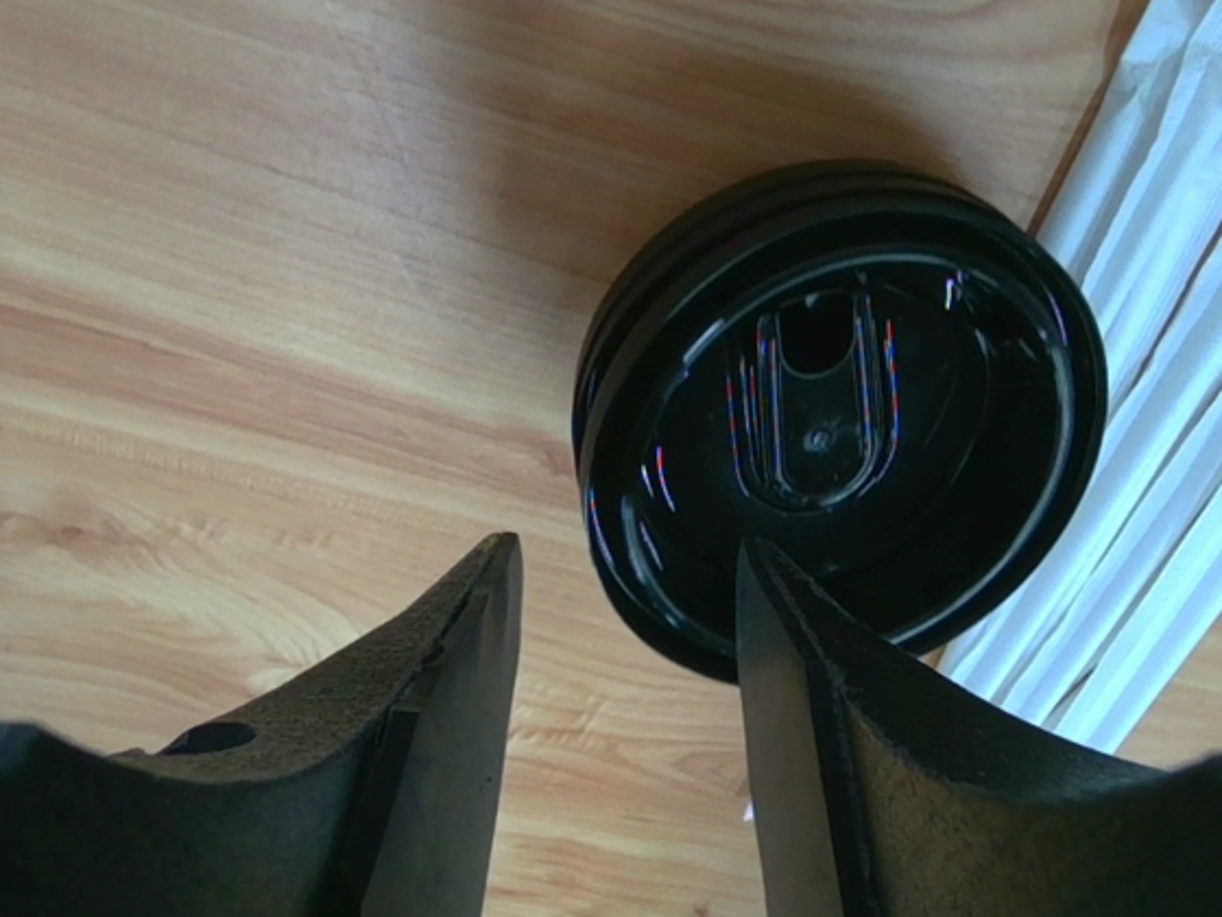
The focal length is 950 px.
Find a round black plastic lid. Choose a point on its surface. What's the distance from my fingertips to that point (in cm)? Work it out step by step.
Where the fingertips would meet: at (627, 557), depth ≈ 14.9 cm
Round black plastic lid: at (843, 378), depth ≈ 16.2 cm
Ahead = object depth - fingertip depth = 16.2 - 14.9 = 1.3 cm
Right of the fingertips ≈ 3.7 cm
Down from the fingertips ≈ -2.9 cm
Total distance = √(ahead² + right² + down²) = √(1.3² + 3.7² + (-2.9)²) = 4.9 cm
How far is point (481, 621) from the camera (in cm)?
10.6
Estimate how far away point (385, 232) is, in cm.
16.9
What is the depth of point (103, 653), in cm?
22.9
